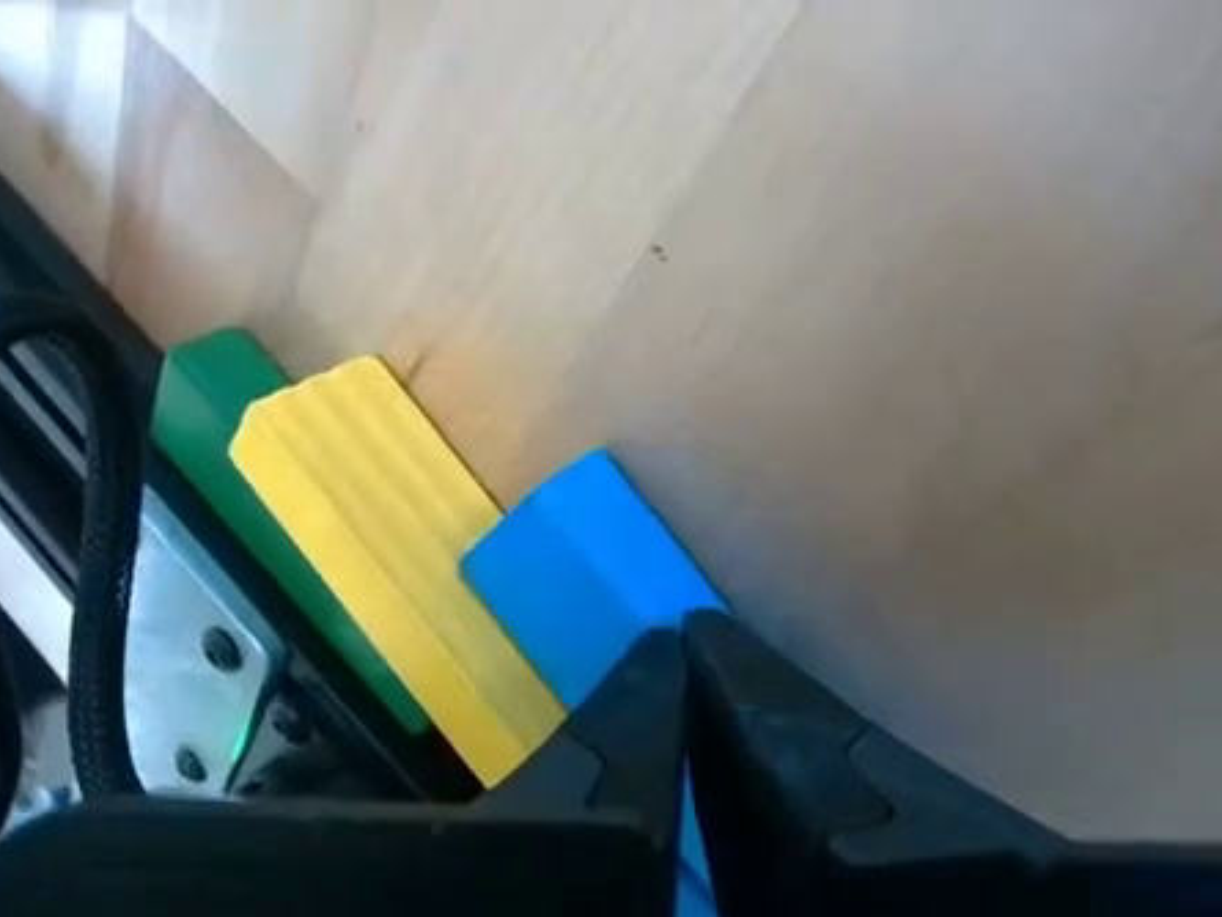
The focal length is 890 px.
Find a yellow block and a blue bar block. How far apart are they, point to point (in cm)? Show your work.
Yellow block: pixel (347, 462), depth ≈ 11.9 cm
Blue bar block: pixel (583, 577), depth ≈ 10.7 cm
Offset in the image plane ≈ 3.5 cm
Depth offset = 11.9 - 10.7 = 1.2 cm
Straight-line distance = sqrt(offset in the image plane^2 + depth offset^2) = sqrt(3.5^2 + 1.2^2) = 3.7 cm
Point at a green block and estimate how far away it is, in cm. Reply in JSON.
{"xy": [218, 372], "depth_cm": 14.3}
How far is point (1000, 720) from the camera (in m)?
0.10
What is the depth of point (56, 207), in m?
0.17
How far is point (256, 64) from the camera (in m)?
0.12
